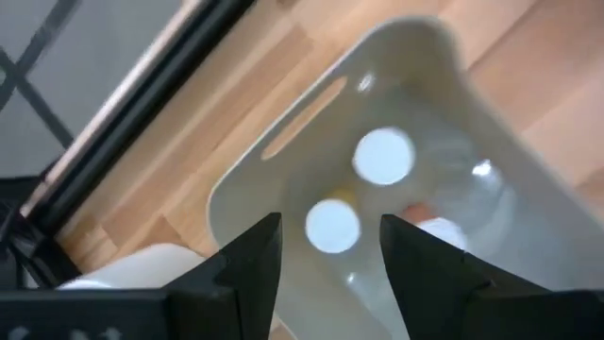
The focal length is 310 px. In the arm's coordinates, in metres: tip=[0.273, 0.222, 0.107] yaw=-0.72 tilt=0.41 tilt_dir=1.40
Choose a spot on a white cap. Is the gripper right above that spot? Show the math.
White cap: pixel (332, 218)
Where the gripper would land: (345, 210)
Error right in the picture: about -0.006 m
Error up in the picture: about -0.004 m
Picture right, in the arm's axes = (cos(yaw), sin(yaw)) = (cos(-0.72), sin(-0.72)) = (0.752, -0.659)
Picture up, in the arm's axes = (-sin(yaw), cos(yaw)) = (0.659, 0.752)
Move = error right * picture right + error up * picture up = -0.006 * (0.752, -0.659) + (-0.004) * (0.659, 0.752) = (-0.007, 0.001) m
Goal = tip + move = (0.273, 0.222) + (-0.007, 0.001) = (0.266, 0.223) m
Distance to move = sqrt((-0.007)^2 + 0.001^2) = 0.007 m
Lined up (within 0.02 m)? 0.007 < 0.02, so yes
